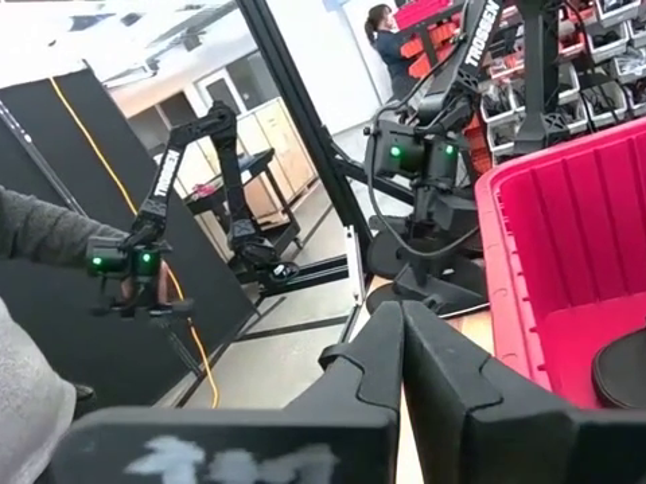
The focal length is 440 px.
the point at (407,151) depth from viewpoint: 571 mm
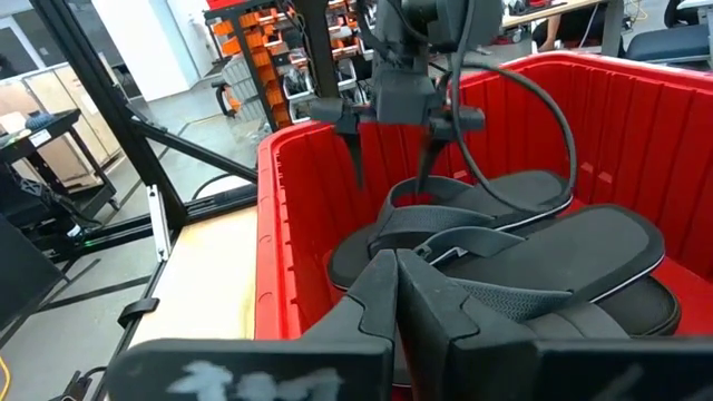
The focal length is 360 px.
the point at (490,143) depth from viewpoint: 547 mm
